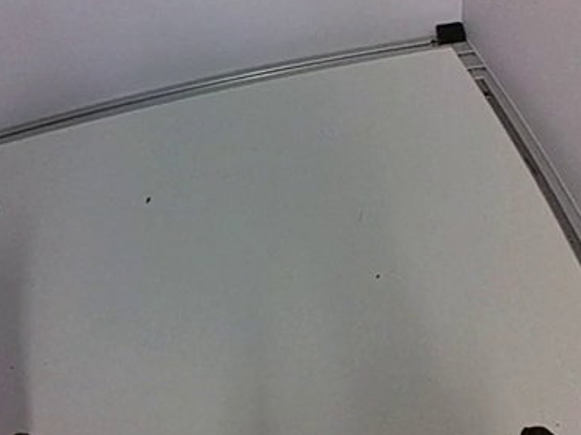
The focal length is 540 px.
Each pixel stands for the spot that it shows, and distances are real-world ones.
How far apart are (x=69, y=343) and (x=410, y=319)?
230mm

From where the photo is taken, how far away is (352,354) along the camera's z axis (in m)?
0.315

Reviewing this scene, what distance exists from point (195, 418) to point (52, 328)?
0.440 feet

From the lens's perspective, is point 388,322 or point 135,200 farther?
point 135,200

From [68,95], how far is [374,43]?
0.353 m

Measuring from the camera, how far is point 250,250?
0.381 meters

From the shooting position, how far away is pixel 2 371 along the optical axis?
33.9cm

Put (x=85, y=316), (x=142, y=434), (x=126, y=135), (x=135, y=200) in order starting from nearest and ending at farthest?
(x=142, y=434)
(x=85, y=316)
(x=135, y=200)
(x=126, y=135)

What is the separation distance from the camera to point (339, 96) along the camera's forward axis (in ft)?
1.577

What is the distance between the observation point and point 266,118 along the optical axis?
1.560ft

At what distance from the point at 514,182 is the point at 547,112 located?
0.282ft

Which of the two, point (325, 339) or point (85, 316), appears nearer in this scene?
point (325, 339)

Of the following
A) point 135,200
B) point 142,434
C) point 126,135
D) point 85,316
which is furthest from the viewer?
point 126,135

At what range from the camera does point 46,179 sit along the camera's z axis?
0.472 m

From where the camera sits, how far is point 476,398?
0.283m

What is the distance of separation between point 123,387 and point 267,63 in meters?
0.386

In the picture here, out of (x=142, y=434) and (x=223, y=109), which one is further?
(x=223, y=109)

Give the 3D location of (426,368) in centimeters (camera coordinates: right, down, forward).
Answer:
(7.9, 8.8, 30.1)

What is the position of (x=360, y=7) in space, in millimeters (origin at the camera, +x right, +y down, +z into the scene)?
(75, -221, 538)

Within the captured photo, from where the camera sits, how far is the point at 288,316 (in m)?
0.340

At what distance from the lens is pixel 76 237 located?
41.5cm

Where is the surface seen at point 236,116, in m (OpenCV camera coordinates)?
(-0.049, -0.091, 0.485)

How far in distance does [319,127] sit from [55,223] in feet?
0.790
